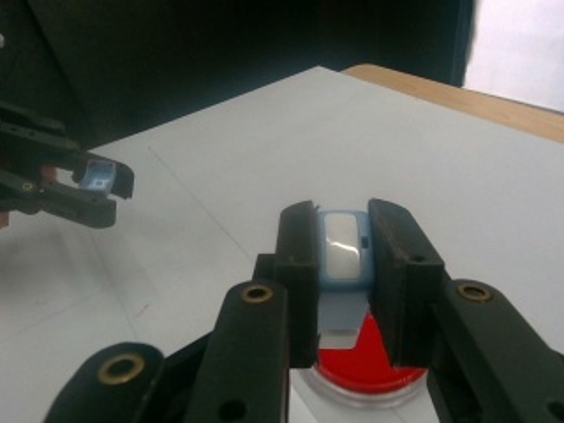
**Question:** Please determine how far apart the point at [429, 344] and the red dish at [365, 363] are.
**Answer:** A string stretched from the point at [429, 344] to the red dish at [365, 363] would measure 13.4 centimetres.

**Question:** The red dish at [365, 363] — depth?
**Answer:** The red dish at [365, 363] has a depth from the camera of 19.7 centimetres.

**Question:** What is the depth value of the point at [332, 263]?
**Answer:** From the viewpoint of this photo, the point at [332, 263] is 8.8 centimetres away.

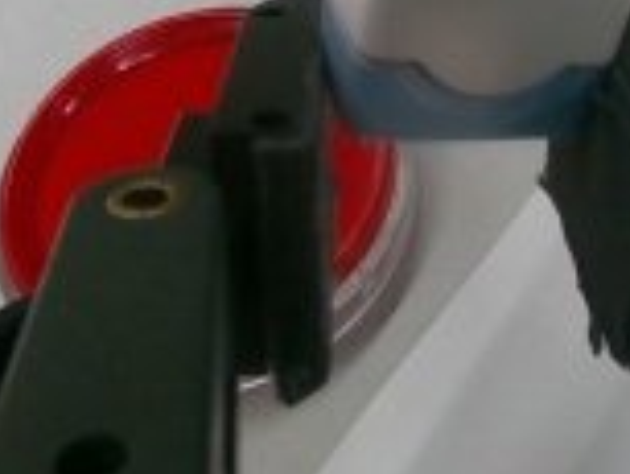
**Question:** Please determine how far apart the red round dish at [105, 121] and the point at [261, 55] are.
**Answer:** A string stretched from the red round dish at [105, 121] to the point at [261, 55] would measure 9.0 centimetres.

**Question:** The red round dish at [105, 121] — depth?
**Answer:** The red round dish at [105, 121] has a depth from the camera of 18.0 centimetres.

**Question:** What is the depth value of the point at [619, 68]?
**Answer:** From the viewpoint of this photo, the point at [619, 68] is 9.0 centimetres away.

